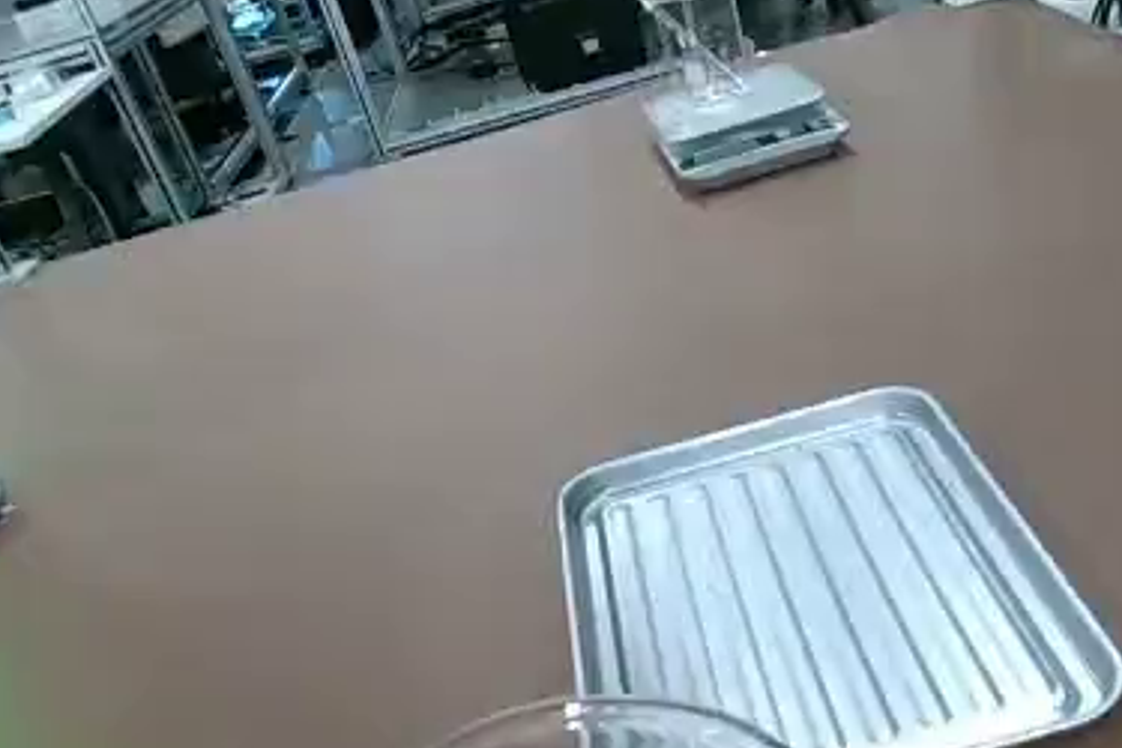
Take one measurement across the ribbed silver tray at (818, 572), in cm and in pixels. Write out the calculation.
Physical span ≈ 19.6 cm
Opposite edges: (577, 669), (1035, 542)
Span in pixels = √((1035 − 577)² + (669 − 542)²) = 475 px
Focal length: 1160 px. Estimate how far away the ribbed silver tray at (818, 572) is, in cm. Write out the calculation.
Depth = focal length × physical span / span in pixels = 1160 × 19.6 / 475 = 47.9 cm
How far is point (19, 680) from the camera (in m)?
0.60
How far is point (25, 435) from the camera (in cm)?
87.4
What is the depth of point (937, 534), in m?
0.51
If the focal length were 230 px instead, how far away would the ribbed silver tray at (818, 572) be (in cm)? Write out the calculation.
Depth = focal length × physical span / span in pixels = 230 × 19.6 / 475 = 9.5 cm
